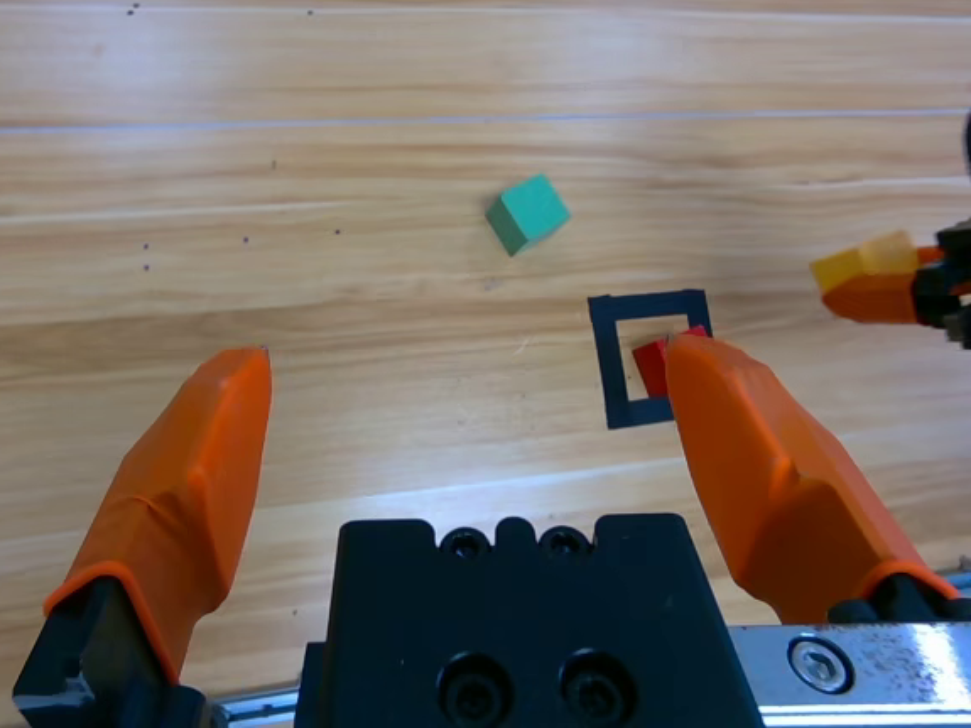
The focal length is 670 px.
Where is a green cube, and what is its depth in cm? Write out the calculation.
Position in the image: (529, 211)
Edge pixels: (497, 233), (556, 194)
Apparent span = sqrt((556 - 497)**2 + (233 - 194)**2) = 71 px
True span ~ 5.2 cm
Depth = focal length * true span / apparent span = 670 * 5.2 / 71 = 49.1 cm
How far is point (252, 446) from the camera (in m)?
0.123
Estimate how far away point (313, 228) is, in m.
0.496
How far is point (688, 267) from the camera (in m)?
0.542
